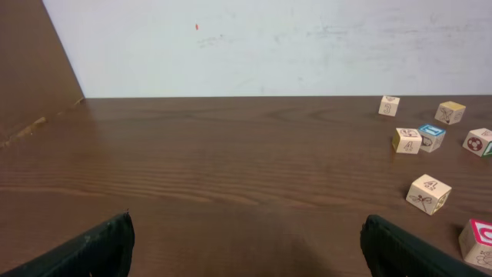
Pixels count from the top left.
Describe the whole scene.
A brown wooden surface with a raised wooden side on the left stretches back to a plain pale wall. Small blocks are scattered on the right side, while the rest of the surface is mostly empty. Two dark gripper fingers reach in from the bottom corners.

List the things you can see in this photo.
Several small blocks, a brown wooden surface, a pale wall and two dark gripper fingers are in view.

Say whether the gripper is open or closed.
The gripper is open.

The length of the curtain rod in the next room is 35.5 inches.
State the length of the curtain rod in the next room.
The curtain rod in the next room is 35.5 inches long.

Looking down from my wrist, is the cream block near (428, 193) off to my left?
no

